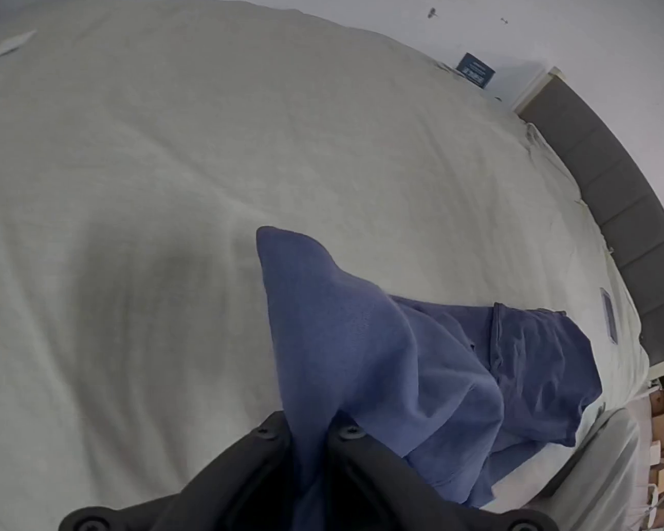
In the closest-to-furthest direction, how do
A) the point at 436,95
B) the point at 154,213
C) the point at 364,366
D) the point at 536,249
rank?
the point at 364,366 → the point at 154,213 → the point at 536,249 → the point at 436,95

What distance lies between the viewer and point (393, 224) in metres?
0.299

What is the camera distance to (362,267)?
254mm

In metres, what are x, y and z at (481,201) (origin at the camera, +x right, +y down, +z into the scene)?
(0.239, -0.104, 0.422)

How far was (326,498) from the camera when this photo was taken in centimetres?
7.3

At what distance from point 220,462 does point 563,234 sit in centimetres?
78.3

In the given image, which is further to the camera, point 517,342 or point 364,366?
point 517,342

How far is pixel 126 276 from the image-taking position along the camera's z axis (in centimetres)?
16.6

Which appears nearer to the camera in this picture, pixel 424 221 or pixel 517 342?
pixel 517 342

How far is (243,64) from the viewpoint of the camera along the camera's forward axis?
0.347 metres

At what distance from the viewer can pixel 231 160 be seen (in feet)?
0.817

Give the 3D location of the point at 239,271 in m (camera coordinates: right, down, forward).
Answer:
(-0.067, 0.004, 0.205)

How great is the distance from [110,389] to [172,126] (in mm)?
241

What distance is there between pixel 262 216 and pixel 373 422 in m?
0.182

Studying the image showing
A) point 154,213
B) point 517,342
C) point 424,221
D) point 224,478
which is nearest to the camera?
point 224,478

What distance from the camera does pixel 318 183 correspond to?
0.918ft

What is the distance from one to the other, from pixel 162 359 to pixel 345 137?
1.014ft

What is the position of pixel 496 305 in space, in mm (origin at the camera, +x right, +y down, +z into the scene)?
(184, 42, 291)

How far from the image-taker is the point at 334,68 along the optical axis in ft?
1.498

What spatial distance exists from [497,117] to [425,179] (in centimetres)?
69.7

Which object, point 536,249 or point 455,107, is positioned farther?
point 455,107

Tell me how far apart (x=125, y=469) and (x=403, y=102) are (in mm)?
623

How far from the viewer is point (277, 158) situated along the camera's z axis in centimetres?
27.4
